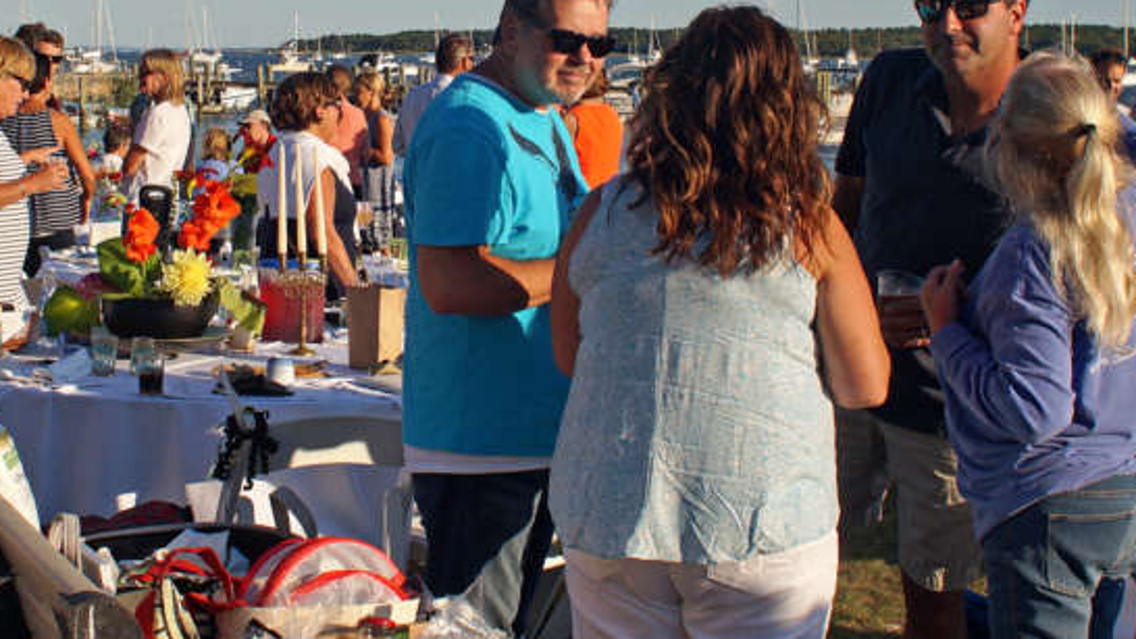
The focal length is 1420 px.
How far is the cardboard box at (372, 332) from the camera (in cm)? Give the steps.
Edge pixels: (375, 283), (375, 371)
True size ≈ 26.8 cm
Size in the image = 371 - 283 = 88 px
Depth = focal length * true size / size in the image = 1420 * 26.8 / 88 = 432.5 cm
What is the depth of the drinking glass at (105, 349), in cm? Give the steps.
Edge pixels: (102, 327), (102, 376)
True size ≈ 14.7 cm
Size in the image = 376 - 327 = 49 px
Depth = focal length * true size / size in the image = 1420 * 14.7 / 49 = 426.0 cm
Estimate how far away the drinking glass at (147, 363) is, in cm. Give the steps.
Edge pixels: (146, 338), (149, 395)
True size ≈ 16.4 cm
Size in the image = sqrt((149 - 146)^2 + (395 - 338)^2) = 57 px
Depth = focal length * true size / size in the image = 1420 * 16.4 / 57 = 408.6 cm
